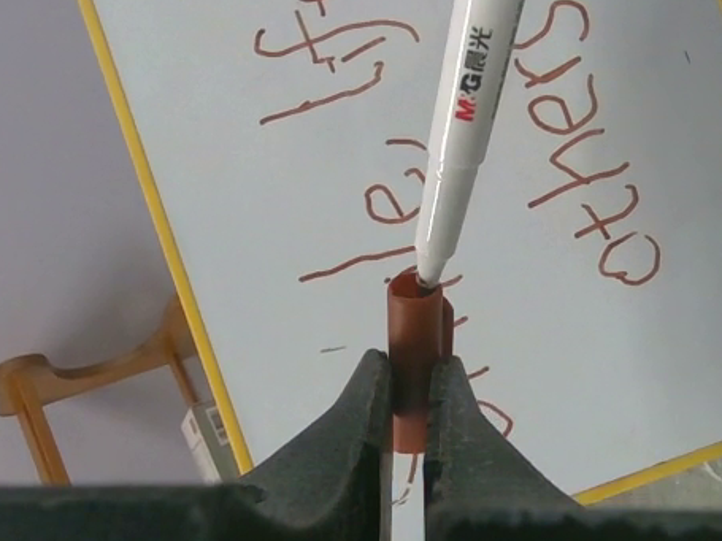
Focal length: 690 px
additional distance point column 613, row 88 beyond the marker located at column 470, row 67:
7.7 in.
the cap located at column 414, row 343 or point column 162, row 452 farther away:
Point column 162, row 452.
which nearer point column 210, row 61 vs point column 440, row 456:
Point column 440, row 456.
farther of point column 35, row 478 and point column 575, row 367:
Point column 35, row 478.
